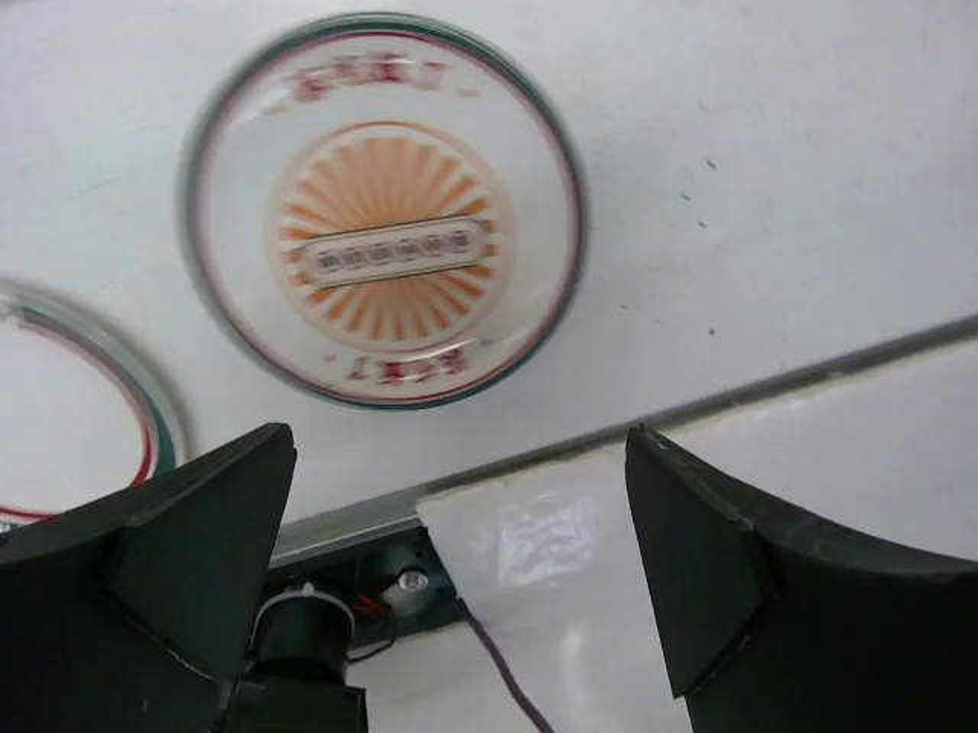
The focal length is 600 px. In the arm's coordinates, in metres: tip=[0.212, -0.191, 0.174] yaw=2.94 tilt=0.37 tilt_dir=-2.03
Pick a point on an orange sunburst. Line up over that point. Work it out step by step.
Orange sunburst: at (382, 252)
Where the gripper would land: (436, 236)
Offset right in the image: about -0.027 m
Offset up in the image: about -0.009 m
Image right, in the arm's axes = (cos(yaw), sin(yaw)) = (cos(2.94), sin(2.94)) = (-0.980, 0.200)
Image up, in the arm's axes = (-sin(yaw), cos(yaw)) = (-0.200, -0.980)
Move = offset right * image right + offset up * image up = -0.027 * (-0.980, 0.200) + (-0.009) * (-0.200, -0.980) = (0.028, 0.003) m
New position = tip + move = (0.212, -0.191) + (0.028, 0.003) = (0.240, -0.188) m
Distance to move = sqrt(0.028^2 + 0.003^2) = 0.028 m
Already lined up (within 0.02 m)? 0.028 >= 0.02, so no
